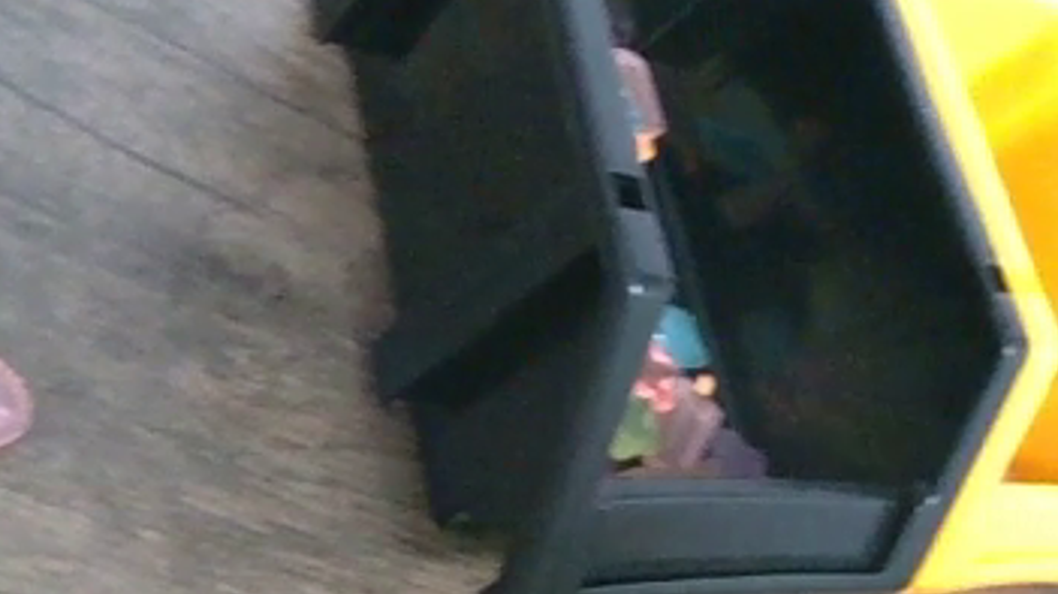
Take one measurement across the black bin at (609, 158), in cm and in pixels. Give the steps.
Actual size ≈ 13.2 cm
Edge pixels: (387, 244), (904, 44)
Size in pixels = √((904 - 387)² + (244 - 44)²) = 554 px
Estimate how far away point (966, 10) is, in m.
0.357
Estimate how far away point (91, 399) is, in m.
0.206
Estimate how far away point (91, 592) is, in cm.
19.2
